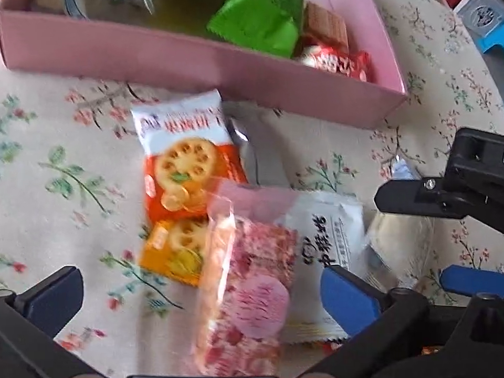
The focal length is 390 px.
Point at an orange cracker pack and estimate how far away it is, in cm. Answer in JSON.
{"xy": [185, 138], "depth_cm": 19.4}
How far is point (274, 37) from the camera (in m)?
0.23
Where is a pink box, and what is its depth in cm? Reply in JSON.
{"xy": [48, 43], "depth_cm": 18.4}
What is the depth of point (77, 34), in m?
0.18
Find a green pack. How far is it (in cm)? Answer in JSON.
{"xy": [261, 17], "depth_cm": 22.6}
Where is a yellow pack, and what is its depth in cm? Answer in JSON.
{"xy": [174, 249], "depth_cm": 18.0}
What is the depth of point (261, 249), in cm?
16.3
